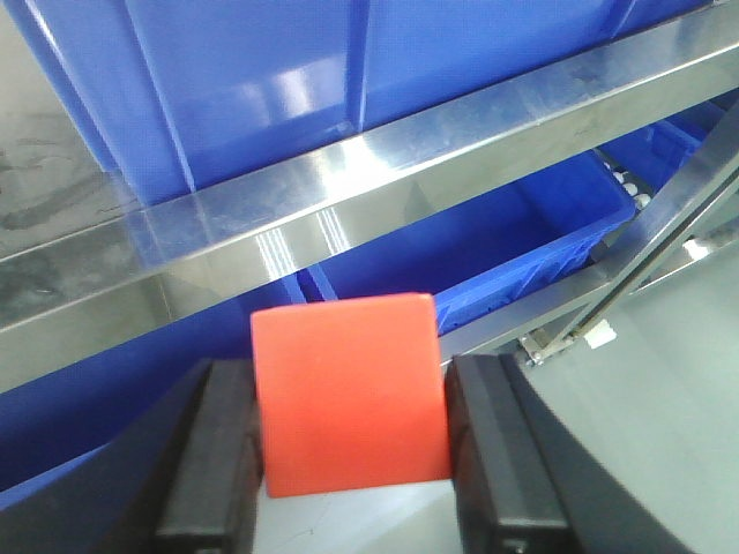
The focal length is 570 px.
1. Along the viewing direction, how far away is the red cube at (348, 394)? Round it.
4 in
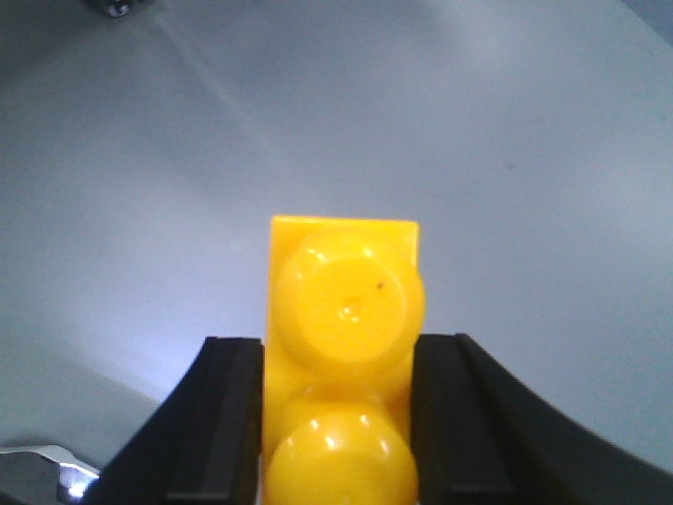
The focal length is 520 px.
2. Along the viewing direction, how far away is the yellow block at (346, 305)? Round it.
4 in
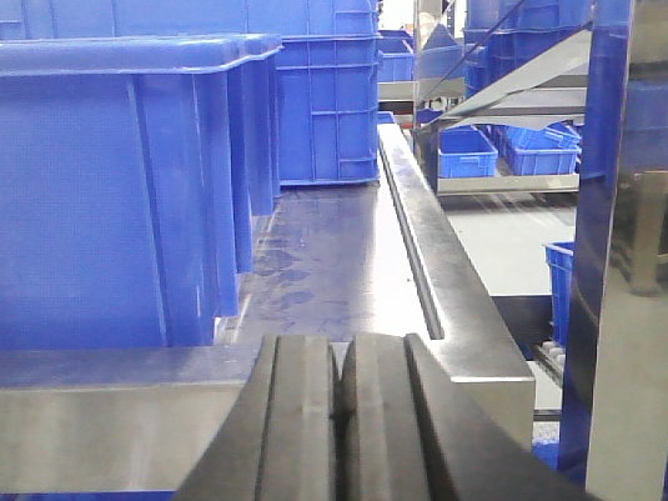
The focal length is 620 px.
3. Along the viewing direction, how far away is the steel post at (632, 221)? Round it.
11 in
